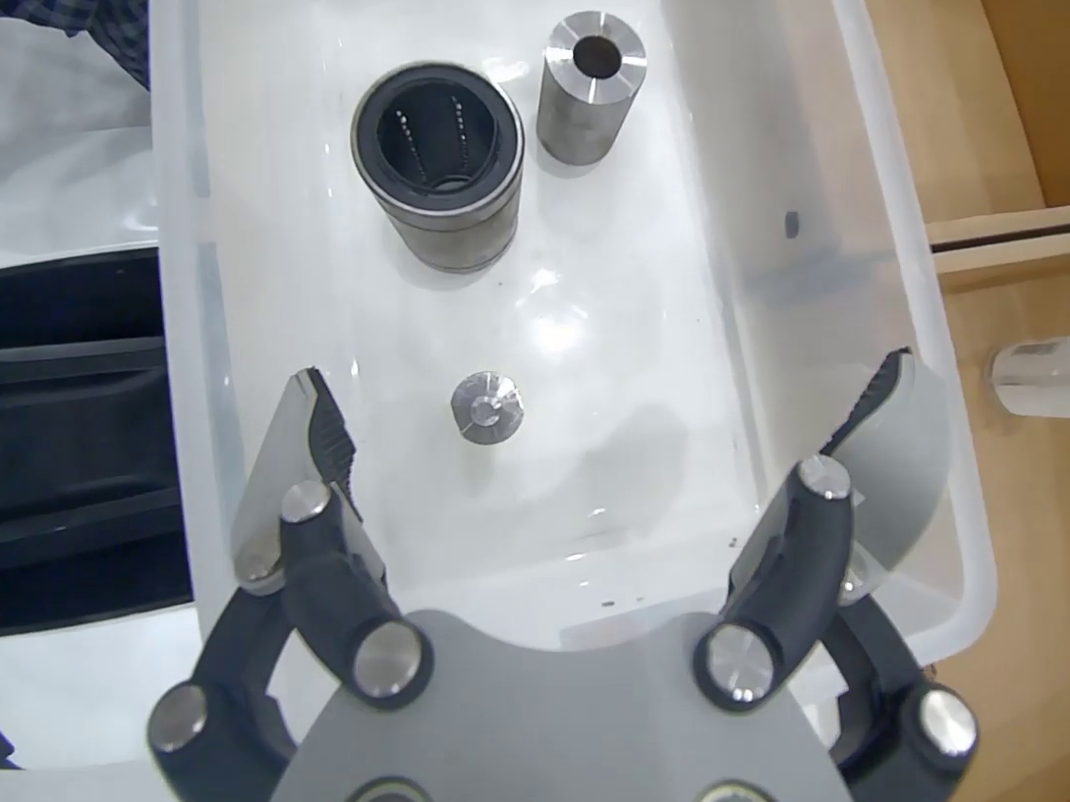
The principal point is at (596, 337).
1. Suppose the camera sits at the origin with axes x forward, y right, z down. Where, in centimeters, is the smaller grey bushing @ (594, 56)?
17.5, 0.5, -10.6
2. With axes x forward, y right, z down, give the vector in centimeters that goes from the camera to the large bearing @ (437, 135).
17.0, -5.2, -7.3
